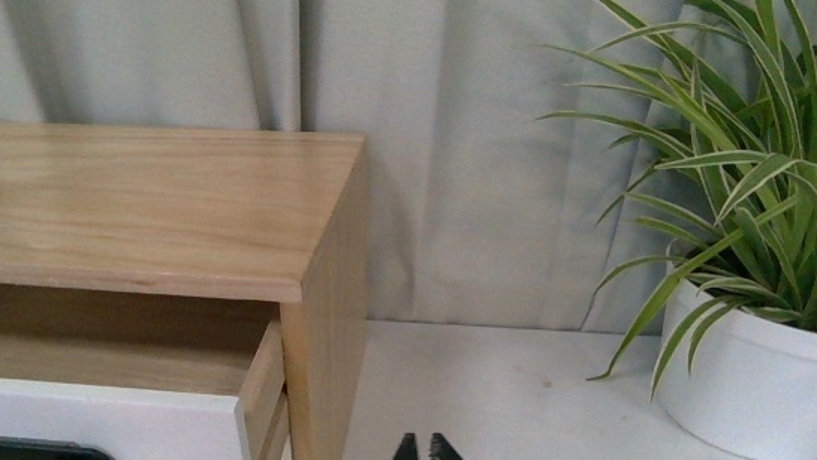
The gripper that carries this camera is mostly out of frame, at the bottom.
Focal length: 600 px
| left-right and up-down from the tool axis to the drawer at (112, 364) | left by 6.2 in and down by 5.3 in |
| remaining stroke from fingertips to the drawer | 8.5 in |
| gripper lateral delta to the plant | right by 6.6 in |
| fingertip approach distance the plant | 7.0 in |
